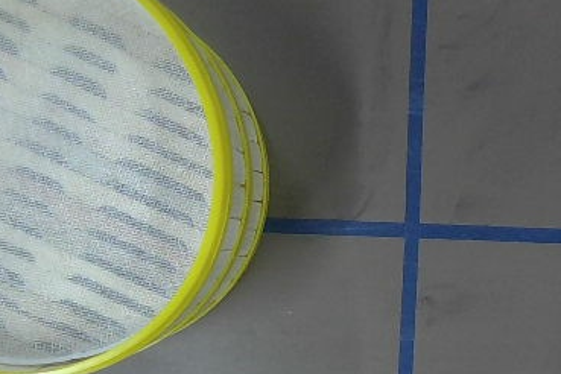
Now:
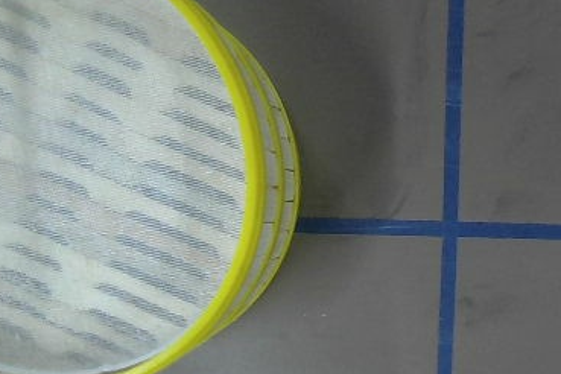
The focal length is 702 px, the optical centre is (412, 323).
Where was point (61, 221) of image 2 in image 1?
[36, 214]
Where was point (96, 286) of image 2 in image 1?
[68, 277]
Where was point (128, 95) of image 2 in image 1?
[103, 95]
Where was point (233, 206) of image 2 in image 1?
[201, 202]
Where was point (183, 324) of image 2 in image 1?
[151, 315]
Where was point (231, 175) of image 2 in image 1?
[200, 173]
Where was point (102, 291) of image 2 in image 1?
[74, 282]
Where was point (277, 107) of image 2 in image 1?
[246, 111]
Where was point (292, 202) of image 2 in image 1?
[260, 203]
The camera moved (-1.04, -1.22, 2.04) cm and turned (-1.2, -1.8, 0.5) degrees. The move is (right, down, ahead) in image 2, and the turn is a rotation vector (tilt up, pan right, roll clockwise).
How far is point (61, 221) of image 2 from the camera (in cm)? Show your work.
Match in image 1: (36, 214)
Lens distortion: small
Without the rotation = (36, 214) rotated by (1.2, 1.8, -0.5) degrees = (62, 204)
Shift in y = 204 - 221 = -17 px
Pixels from centre = 204 - 323 = -119 px
Depth = (focal length * move down - pixels from centre * move ahead) / shift = (702 * (-1.22) - (-119) * 2.04) / (-17) = (-856.44 - (-242.76)) / (-17) = -613.68 / (-17) = 36.1 cm
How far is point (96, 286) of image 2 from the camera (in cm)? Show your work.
Match in image 1: (68, 277)
Lens distortion: small
Without the rotation = (68, 277) rotated by (1.2, 1.8, -0.5) degrees = (94, 266)
Shift in y = 266 - 286 = -20 px
Pixels from centre = 266 - 323 = -57 px
Depth = (focal length * move down - pixels from centre * move ahead) / shift = (702 * (-1.22) - (-57) * 2.04) / (-20) = (-856.44 - (-116.28)) / (-20) = -740.16 / (-20) = 37.0 cm
